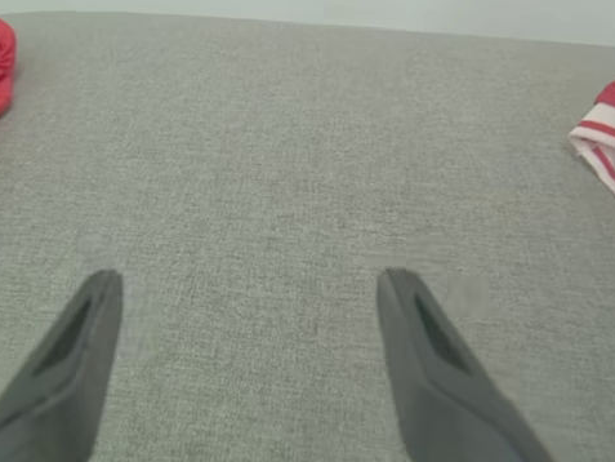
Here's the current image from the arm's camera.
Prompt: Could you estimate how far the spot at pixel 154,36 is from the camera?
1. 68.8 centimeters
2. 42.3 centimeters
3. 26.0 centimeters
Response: 2

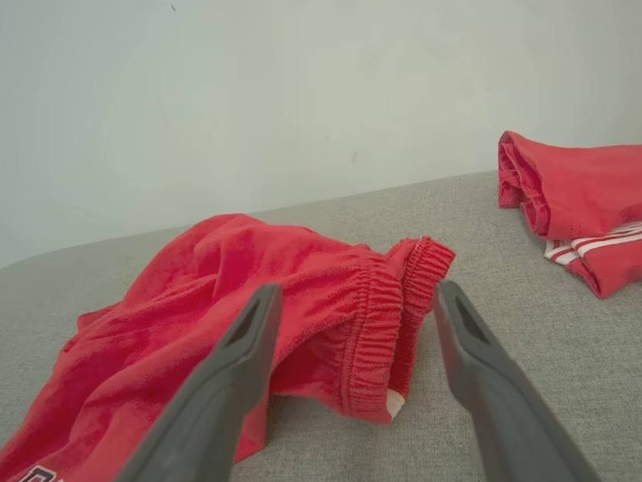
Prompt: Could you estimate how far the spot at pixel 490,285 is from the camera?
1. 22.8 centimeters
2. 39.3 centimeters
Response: 1

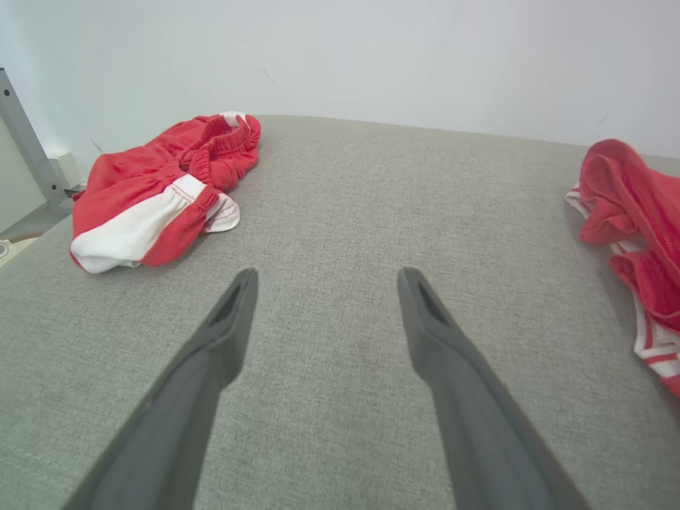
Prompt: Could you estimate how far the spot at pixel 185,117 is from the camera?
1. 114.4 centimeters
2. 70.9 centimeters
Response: 2

